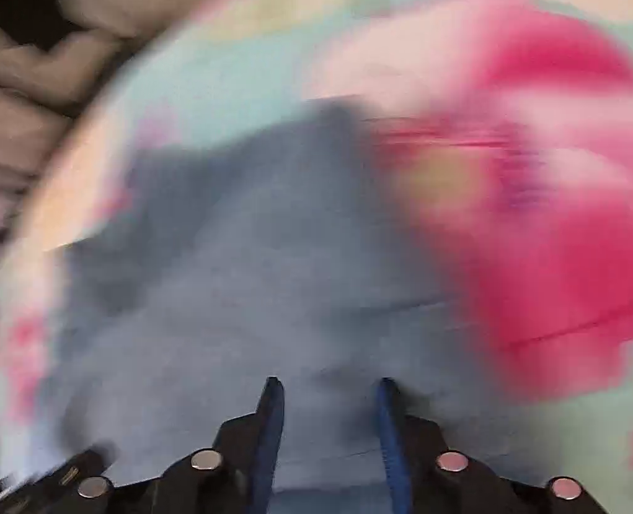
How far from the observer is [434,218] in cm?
14.2

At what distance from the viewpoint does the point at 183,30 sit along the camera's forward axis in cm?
26.7

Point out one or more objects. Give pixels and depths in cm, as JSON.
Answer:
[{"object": "bedcover", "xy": [547, 180], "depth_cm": 11.9}]

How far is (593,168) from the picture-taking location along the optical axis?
0.11 meters

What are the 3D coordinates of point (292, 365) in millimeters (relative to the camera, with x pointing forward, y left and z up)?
(138, 9, -40)

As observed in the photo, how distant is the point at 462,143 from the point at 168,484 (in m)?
0.15

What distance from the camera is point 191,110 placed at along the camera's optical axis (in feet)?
0.78

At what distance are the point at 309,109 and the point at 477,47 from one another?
0.287ft

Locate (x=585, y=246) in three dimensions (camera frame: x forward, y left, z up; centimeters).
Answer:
(10.7, -9.1, 0.6)

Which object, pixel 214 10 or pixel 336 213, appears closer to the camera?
pixel 336 213

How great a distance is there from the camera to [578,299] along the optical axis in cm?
10.6

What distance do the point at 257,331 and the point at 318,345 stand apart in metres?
0.03

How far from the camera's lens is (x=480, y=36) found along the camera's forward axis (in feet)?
0.47

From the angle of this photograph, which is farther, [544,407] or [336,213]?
[336,213]

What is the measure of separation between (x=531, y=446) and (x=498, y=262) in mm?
65

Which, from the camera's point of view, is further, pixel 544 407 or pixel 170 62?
pixel 170 62

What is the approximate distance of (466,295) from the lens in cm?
12.9

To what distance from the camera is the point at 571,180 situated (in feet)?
0.37
